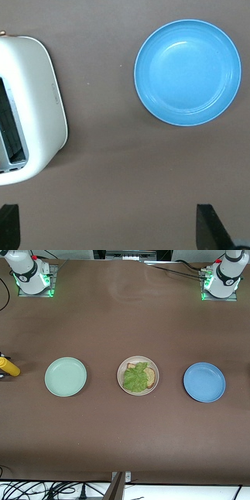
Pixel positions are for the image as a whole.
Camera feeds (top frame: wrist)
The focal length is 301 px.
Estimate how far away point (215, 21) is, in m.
0.565
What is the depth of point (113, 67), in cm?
58.4
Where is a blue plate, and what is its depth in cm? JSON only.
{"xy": [187, 72], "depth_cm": 57.6}
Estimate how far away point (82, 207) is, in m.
0.633
